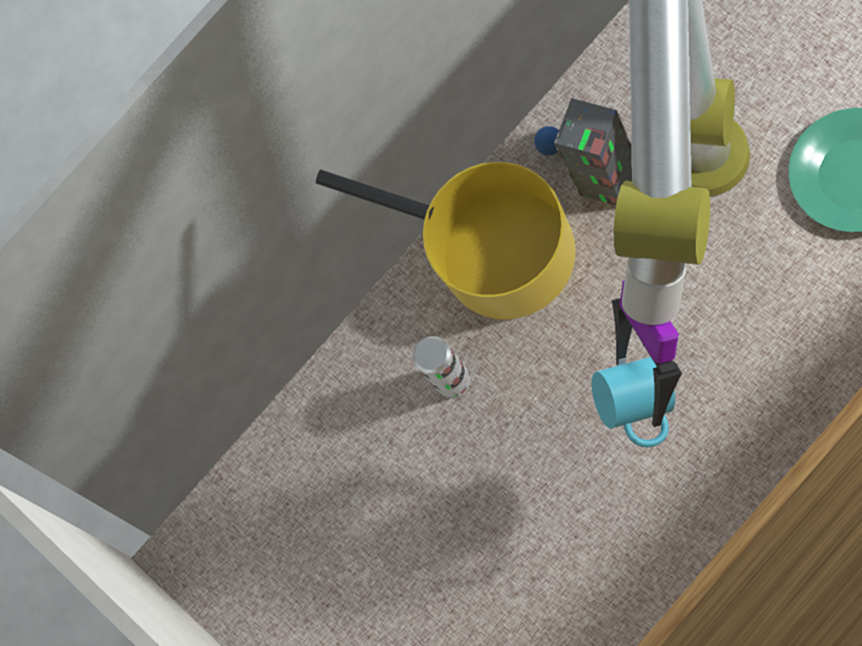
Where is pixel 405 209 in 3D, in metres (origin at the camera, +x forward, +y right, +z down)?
(3.146, -0.036, -0.160)

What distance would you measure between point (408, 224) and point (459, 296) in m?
0.82

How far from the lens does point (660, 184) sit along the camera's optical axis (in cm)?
259.6

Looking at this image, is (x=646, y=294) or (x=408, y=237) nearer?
(x=646, y=294)

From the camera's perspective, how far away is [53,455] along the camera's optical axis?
3.50 metres

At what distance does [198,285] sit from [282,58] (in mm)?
436

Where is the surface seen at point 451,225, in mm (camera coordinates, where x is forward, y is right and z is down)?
(3234, 29, -141)

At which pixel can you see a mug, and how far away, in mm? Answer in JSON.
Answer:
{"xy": [628, 398], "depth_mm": 2824}

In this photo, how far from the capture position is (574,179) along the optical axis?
3.15m

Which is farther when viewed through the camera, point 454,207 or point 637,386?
point 454,207

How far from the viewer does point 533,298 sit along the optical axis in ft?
10.26

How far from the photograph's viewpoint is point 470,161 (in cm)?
397.7

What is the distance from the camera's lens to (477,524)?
310.9 centimetres

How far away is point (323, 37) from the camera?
3310mm

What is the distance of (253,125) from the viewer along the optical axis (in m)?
3.32

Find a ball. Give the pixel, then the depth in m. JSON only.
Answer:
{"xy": [546, 140], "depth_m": 3.210}

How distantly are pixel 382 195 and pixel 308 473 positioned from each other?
41.1 centimetres

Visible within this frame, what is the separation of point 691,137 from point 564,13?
36.92 inches
